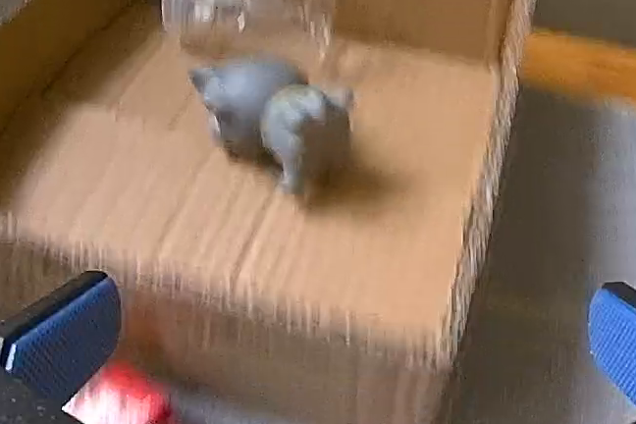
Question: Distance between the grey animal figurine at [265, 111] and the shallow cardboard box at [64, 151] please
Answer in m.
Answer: 0.108

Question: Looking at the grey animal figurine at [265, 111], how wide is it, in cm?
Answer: 4.8

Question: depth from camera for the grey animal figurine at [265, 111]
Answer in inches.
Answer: 12.8

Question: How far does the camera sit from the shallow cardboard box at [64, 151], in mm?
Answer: 344

